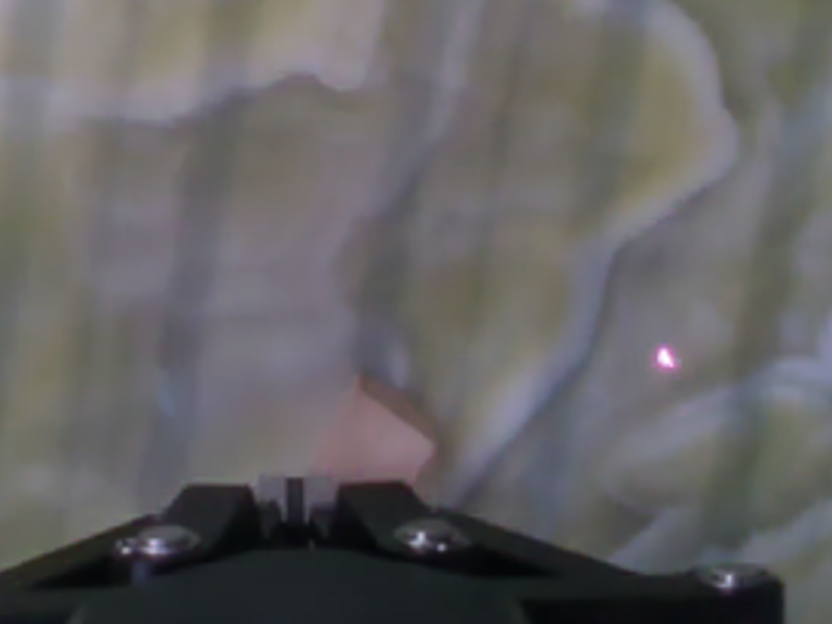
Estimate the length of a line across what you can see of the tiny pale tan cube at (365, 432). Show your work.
Actual span ≈ 2.3 cm
Edges: (328, 422), (434, 451)
Apparent span = sqrt((434 - 328)^2 + (451 - 422)^2) = 110 px
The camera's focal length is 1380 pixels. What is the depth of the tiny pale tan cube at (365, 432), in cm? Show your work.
Depth = focal length * actual span / apparent span = 1380 * 2.3 / 110 = 28.9 cm
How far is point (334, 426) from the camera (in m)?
0.295
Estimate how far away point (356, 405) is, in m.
0.294
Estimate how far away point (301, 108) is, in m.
0.287
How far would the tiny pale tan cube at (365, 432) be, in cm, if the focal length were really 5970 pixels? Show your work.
Depth = focal length * actual span / apparent span = 5970 * 2.3 / 110 = 124.8 cm
